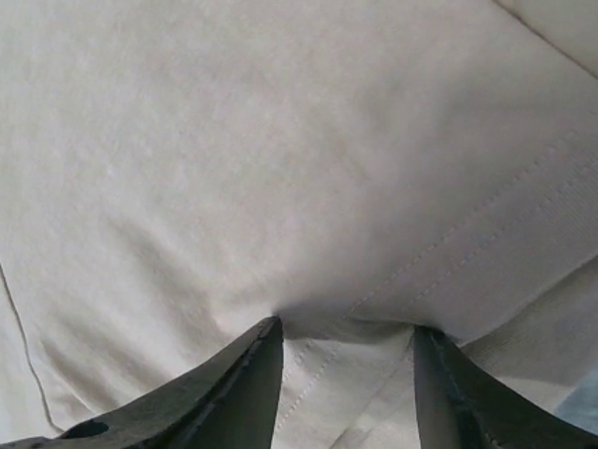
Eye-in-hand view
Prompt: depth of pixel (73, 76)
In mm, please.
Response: Around 158 mm.

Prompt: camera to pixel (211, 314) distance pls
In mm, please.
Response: Around 172 mm.

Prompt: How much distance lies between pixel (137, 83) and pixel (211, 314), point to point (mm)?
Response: Around 69 mm.

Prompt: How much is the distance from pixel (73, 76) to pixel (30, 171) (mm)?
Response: Around 39 mm.

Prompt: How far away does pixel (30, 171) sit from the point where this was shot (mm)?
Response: Around 180 mm.

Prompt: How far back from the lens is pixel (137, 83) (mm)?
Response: Around 151 mm.

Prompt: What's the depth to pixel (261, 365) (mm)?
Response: Around 122 mm.

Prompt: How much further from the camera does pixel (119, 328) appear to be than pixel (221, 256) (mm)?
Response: Around 33 mm.

